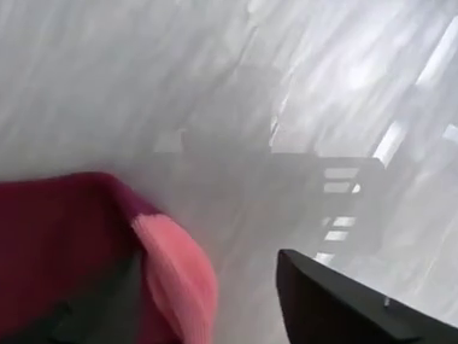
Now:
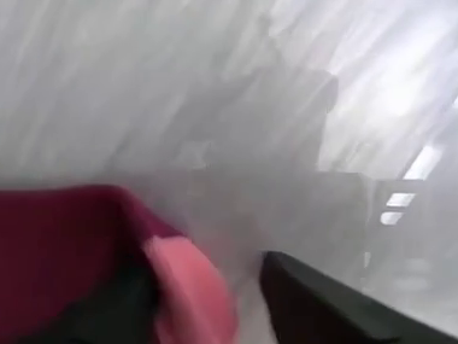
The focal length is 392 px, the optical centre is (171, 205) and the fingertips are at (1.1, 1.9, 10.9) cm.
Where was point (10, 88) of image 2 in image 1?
[24, 83]
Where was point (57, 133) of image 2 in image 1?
[66, 122]
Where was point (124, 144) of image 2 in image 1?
[123, 131]
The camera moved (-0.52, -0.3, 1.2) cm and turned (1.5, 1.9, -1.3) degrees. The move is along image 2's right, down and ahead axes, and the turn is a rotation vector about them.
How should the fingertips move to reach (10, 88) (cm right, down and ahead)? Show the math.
In image 1: (24, 83)
Lens distortion: small
Without the rotation = (24, 83) rotated by (-1.5, -1.9, 1.3) degrees = (13, 89)
Parallax in x = 13 − 10 = 3 px, too small to triangulate
Depth ≈ 10.3 cm
Right of the camera = (x − centre x) × depth / focal length = (10 − 171) × 10.3 / 392 = -4.2 cm
Down from the camera = (y − centre y) × depth / focal length = (88 − 205) × 10.3 / 392 = -3.1 cm
Offset = (right, down, depth) − fingertips = (-4.2, -3.1, 10.3) − (1.1, 1.9, 10.9) = (-5.3, -5.0, -0.6) cm
Between the fingers? no
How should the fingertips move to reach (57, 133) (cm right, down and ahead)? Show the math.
In image 1: (66, 122)
Lens distortion: small
Without the rotation = (66, 122) rotated by (-1.5, -1.9, 1.3) degrees = (54, 129)
Parallax in y = 129 − 133 = -4 px, too small to triangulate
Depth ≈ 10.4 cm
Right of the camera = (x − centre x) × depth / focal length = (57 − 171) × 10.4 / 392 = -3.0 cm
Down from the camera = (y − centre y) × depth / focal length = (133 − 205) × 10.4 / 392 = -1.9 cm
Offset = (right, down, depth) − fingertips = (-3.0, -1.9, 10.4) − (1.1, 1.9, 10.9) = (-4.1, -3.8, -0.5) cm
Between the fingers? no
